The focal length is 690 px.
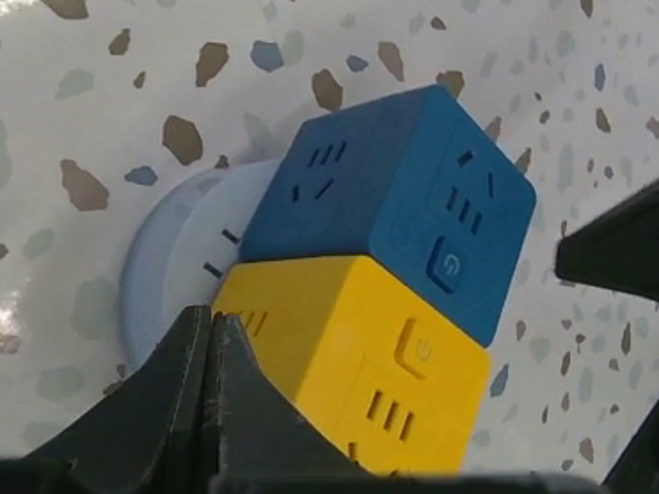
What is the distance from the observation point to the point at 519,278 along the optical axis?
38.2 centimetres

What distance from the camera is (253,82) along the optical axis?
0.259 meters

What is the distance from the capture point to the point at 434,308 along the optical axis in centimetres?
19.4

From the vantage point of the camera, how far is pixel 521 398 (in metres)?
0.393

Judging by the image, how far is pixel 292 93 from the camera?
10.69 inches

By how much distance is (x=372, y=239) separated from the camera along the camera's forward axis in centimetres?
18.0

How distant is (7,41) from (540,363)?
12.63 inches

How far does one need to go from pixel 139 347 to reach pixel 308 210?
7.7 centimetres

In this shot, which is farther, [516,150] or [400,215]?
[516,150]

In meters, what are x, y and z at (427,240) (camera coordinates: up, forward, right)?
(0.002, 0.194, 0.026)

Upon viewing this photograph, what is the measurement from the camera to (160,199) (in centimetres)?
23.8

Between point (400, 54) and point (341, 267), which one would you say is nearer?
point (341, 267)

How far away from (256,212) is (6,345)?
9.0 cm

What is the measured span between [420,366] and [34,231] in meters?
0.124

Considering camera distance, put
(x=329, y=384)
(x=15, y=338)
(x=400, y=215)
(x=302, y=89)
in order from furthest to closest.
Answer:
(x=302, y=89)
(x=15, y=338)
(x=400, y=215)
(x=329, y=384)

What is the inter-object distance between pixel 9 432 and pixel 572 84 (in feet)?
1.112

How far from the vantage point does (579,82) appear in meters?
0.405

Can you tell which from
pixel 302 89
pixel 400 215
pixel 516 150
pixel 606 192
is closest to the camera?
pixel 400 215

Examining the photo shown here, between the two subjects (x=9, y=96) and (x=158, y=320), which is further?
(x=158, y=320)

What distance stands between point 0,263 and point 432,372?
0.431ft

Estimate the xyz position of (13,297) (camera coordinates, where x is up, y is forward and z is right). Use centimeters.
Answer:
(-1.6, 20.7, -9.8)

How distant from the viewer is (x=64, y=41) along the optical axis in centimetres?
20.9

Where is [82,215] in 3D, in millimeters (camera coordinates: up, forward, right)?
(10, 220, -81)
